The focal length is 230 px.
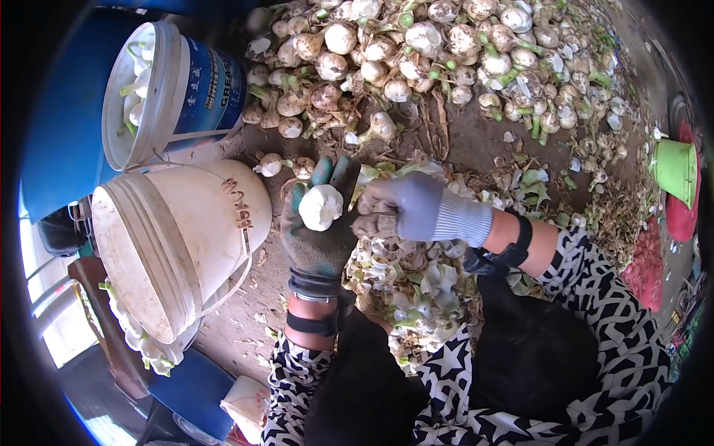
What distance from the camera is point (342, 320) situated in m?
0.342

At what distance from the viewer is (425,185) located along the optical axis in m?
0.234

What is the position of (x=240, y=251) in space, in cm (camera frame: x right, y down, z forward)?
(-25.4, 6.4, 40.3)

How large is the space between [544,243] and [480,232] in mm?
90

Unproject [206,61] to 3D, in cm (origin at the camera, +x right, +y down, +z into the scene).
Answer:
(-29.0, -28.4, 25.7)

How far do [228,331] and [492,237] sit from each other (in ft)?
3.213

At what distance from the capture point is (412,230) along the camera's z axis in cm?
23.7

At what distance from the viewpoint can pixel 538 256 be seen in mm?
219

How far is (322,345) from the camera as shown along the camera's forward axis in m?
0.283

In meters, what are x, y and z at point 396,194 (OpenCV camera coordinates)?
(0.031, -0.027, 0.241)

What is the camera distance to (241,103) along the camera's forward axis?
407 mm

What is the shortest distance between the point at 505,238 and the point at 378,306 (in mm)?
392

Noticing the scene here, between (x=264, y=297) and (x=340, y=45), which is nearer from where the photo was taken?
(x=340, y=45)

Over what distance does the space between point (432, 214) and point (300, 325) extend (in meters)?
0.220

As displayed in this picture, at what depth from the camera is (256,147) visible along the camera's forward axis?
48.1 cm

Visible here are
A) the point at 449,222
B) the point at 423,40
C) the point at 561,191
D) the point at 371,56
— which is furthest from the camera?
the point at 561,191

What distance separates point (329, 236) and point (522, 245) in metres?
0.234

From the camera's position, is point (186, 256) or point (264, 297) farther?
point (264, 297)

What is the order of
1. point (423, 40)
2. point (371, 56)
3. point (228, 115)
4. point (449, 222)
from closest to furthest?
point (449, 222)
point (423, 40)
point (371, 56)
point (228, 115)

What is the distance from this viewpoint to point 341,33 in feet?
0.936

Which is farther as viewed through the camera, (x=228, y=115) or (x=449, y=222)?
(x=228, y=115)

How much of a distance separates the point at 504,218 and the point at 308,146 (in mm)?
409

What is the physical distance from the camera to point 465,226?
23.3 cm
